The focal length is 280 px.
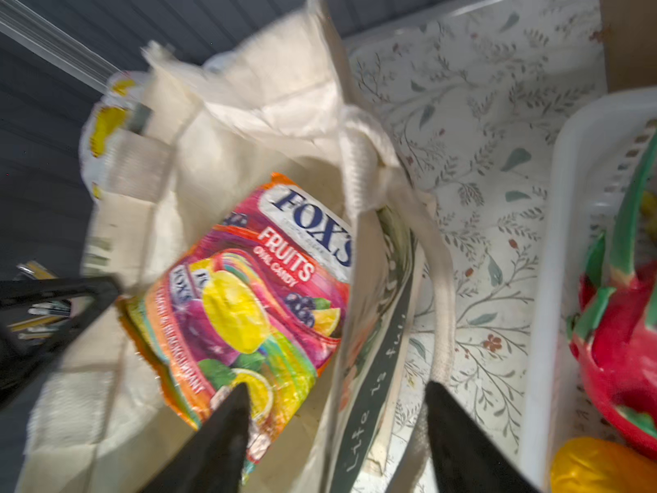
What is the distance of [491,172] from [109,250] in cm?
35.5

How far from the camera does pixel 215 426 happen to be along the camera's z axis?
7.0 centimetres

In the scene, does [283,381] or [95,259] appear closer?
[283,381]

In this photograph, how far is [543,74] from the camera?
0.952ft

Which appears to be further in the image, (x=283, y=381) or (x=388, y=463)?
(x=388, y=463)

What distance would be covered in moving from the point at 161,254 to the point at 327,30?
169 millimetres

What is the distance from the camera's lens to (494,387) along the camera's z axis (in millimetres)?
263

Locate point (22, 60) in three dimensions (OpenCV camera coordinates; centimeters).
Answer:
(-55.3, -31.7, 51.9)

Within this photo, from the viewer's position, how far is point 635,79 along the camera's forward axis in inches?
8.48

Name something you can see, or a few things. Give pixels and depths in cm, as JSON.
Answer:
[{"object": "yellow fruit", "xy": [600, 473], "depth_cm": 17.2}]

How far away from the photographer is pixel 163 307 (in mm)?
184

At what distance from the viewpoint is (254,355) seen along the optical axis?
170 millimetres

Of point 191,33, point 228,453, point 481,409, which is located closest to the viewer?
point 228,453

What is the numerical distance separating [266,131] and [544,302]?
0.680 ft

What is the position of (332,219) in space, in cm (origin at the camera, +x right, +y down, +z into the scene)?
(0.3, -1.6, 17.6)

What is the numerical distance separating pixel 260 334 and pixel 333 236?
71 mm

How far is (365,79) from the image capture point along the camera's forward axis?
15.92 inches

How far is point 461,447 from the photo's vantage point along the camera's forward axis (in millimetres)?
64
